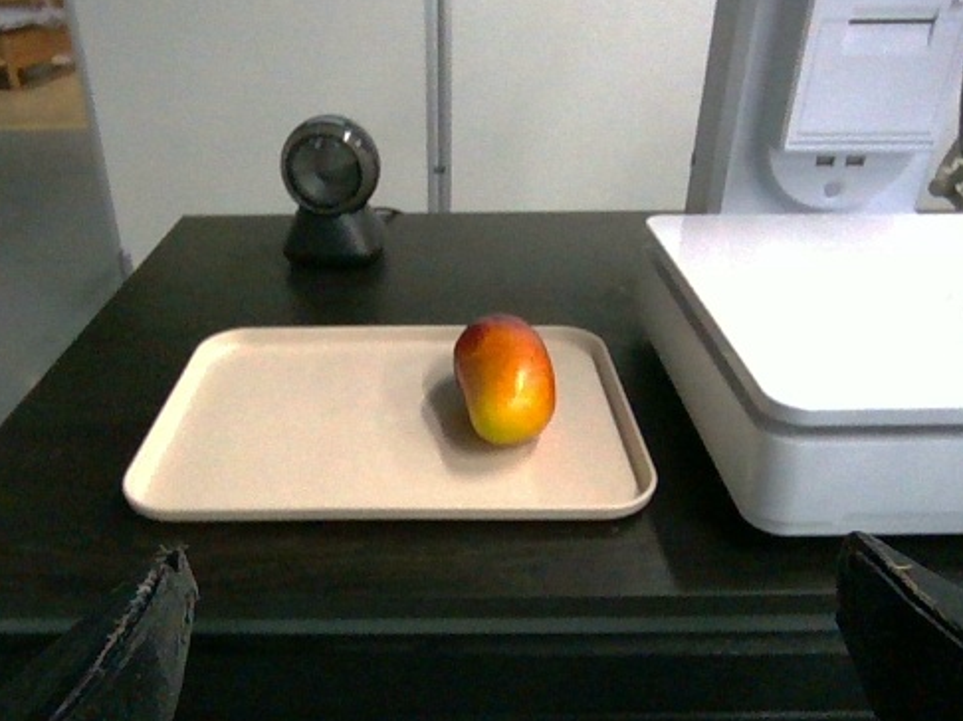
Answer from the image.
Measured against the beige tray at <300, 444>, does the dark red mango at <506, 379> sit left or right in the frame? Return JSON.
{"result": "right"}
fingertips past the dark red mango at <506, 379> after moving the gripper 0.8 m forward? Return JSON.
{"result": true}
